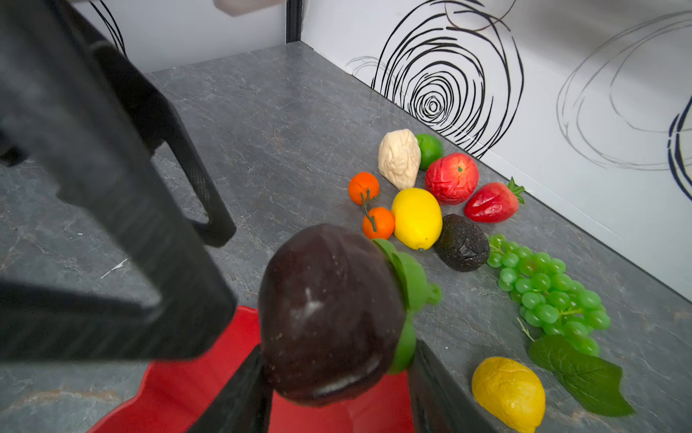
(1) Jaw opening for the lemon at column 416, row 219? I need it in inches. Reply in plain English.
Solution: The physical width of the lemon at column 416, row 219 comes out to 2.3 inches.
